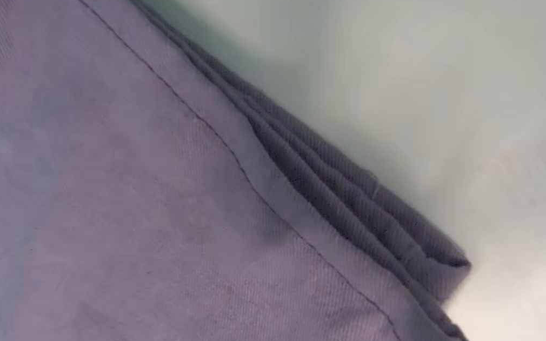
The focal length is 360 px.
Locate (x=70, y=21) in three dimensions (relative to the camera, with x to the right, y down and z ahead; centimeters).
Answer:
(-7.8, -5.3, 15.5)

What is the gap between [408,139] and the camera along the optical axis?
117mm

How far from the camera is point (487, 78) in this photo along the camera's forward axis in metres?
0.11

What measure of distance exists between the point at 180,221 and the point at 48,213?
0.07 metres

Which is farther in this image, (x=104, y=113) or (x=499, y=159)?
(x=104, y=113)

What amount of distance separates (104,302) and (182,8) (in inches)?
5.02

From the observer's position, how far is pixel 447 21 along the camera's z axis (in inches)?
4.35

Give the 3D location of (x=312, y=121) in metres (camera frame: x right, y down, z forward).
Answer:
(0.014, -0.015, 0.129)

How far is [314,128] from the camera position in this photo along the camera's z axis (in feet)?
0.42

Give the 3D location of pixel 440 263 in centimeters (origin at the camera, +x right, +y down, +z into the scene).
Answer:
(5.5, 2.9, 11.3)

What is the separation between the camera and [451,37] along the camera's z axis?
110 millimetres

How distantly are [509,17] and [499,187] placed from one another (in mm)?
45

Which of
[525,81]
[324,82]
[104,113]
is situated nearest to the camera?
[525,81]

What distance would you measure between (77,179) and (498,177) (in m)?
0.17

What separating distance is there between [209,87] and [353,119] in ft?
0.17

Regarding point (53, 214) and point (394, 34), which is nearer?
point (394, 34)

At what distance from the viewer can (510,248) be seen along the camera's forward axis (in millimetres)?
107

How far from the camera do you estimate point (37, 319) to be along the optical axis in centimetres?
19.6

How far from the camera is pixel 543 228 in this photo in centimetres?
10.3

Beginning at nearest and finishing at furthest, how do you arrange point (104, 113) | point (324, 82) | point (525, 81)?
point (525, 81), point (324, 82), point (104, 113)

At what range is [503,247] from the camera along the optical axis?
10.8 centimetres

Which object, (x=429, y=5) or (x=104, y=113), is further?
(x=104, y=113)

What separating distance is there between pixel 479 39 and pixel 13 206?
20.9cm
